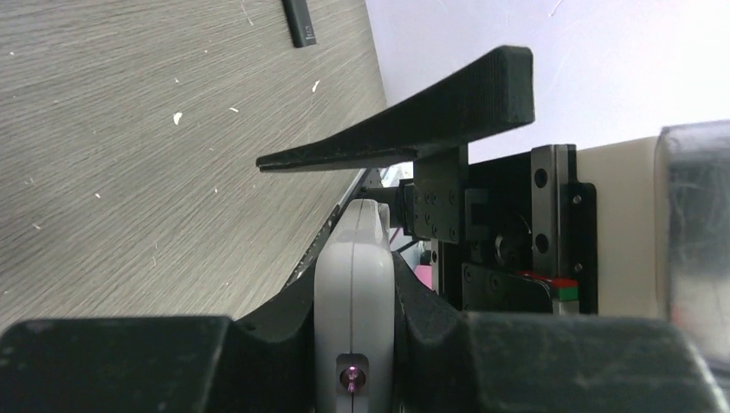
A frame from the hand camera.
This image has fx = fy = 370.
point <550, 349> distance from viewpoint = 32 mm
estimated 3D distance, the white remote located at <353, 277> to point <13, 237> = 195 mm
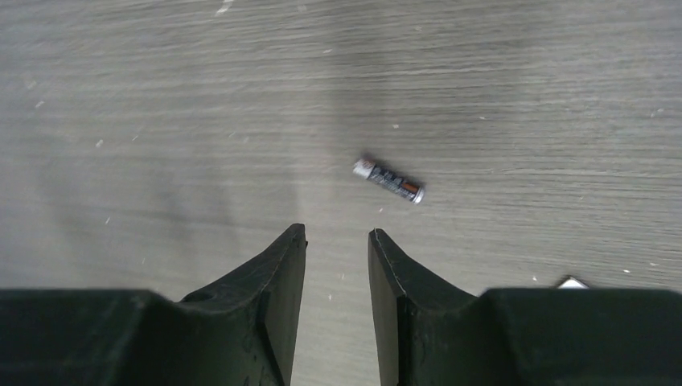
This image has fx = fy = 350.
point <516, 36> distance from viewpoint = 159 mm
estimated 3D distance, the battery located at <388, 181> to point <227, 18> = 130 mm
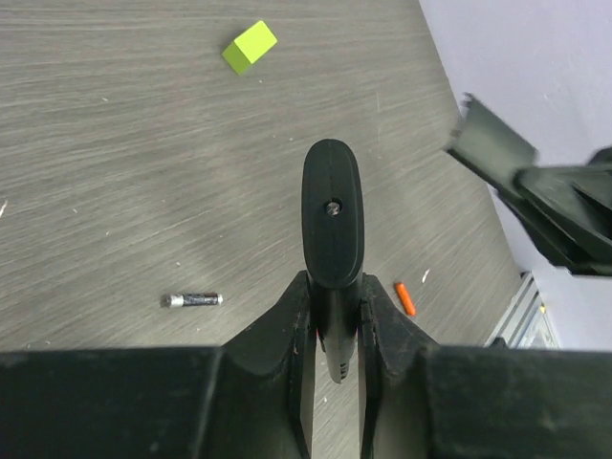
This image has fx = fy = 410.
the flat black strip located at <331, 205> distance from viewpoint = 95 mm
estimated 3D distance, the flat black strip located at <331, 205> to point <117, 243> = 250 mm
